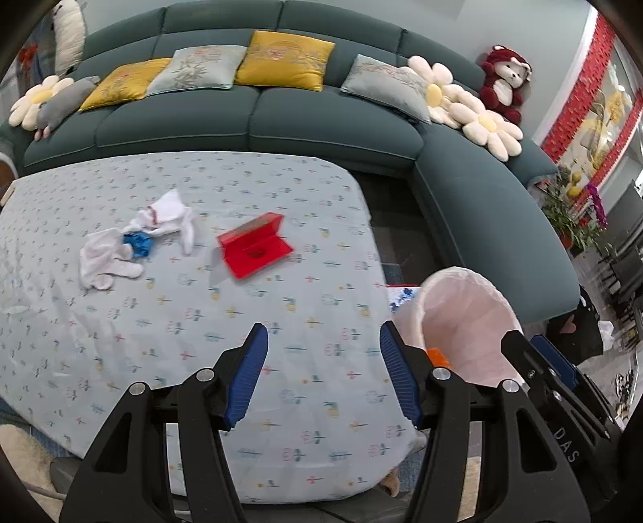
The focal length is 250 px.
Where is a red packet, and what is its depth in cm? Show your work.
Location: (251, 246)
Edges: (224, 260), (277, 234)
Apparent span = sqrt((277 - 224)^2 + (260 - 234)^2) = 59 px
Physical span ≈ 8.4 cm
Depth = focal length * physical span / apparent span = 250 * 8.4 / 59 = 35.6 cm
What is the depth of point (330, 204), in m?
0.429
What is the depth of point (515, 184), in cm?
88.6
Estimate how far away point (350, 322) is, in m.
0.306
